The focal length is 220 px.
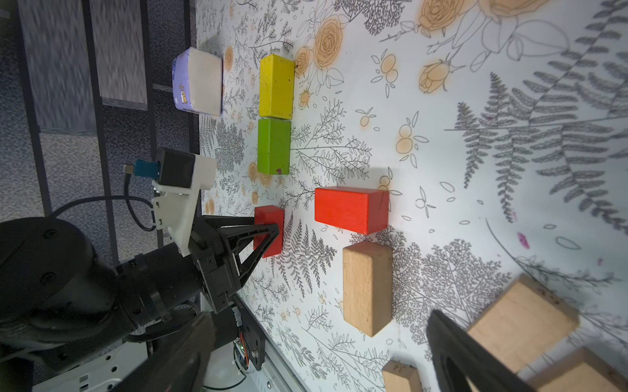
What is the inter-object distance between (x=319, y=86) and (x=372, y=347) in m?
0.243

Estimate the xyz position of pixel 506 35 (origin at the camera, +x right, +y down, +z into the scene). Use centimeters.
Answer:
(10.3, -8.2, 11.9)

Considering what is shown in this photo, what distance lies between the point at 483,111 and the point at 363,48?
10.7 cm

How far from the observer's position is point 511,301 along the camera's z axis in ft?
0.375

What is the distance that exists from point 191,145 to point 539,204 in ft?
2.213

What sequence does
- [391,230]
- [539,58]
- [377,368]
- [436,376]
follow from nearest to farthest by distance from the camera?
[436,376] → [539,58] → [391,230] → [377,368]

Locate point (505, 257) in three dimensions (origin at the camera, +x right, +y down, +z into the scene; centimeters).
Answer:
(10.8, 3.2, 12.6)

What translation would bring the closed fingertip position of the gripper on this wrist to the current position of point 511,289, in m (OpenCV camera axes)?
(0.100, -0.006, 0.019)

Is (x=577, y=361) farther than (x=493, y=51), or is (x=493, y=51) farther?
(x=493, y=51)

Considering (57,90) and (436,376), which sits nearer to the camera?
(436,376)

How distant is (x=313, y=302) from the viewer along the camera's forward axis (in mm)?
261

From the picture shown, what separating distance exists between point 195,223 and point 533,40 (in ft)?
0.937

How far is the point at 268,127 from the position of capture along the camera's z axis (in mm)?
254

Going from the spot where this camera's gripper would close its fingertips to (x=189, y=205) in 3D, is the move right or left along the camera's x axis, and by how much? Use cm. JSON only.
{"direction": "left", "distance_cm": 11.7}

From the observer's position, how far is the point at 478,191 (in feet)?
0.438

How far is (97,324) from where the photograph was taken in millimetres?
165

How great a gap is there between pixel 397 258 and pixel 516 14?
154 millimetres

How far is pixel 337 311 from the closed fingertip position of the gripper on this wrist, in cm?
15.2

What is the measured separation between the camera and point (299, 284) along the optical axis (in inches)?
11.00

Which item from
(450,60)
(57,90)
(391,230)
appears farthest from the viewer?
(57,90)

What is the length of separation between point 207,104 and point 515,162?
0.451 meters

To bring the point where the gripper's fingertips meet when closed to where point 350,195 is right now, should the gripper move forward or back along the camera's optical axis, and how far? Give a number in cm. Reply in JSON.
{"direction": "forward", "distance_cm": 7.5}

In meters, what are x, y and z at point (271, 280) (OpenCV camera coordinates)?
(-0.069, 0.117, 0.333)

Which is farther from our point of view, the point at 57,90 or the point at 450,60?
the point at 57,90

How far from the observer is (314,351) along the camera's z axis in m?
0.268

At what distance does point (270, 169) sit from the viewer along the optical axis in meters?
0.260

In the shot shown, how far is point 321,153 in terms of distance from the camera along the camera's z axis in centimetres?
23.3
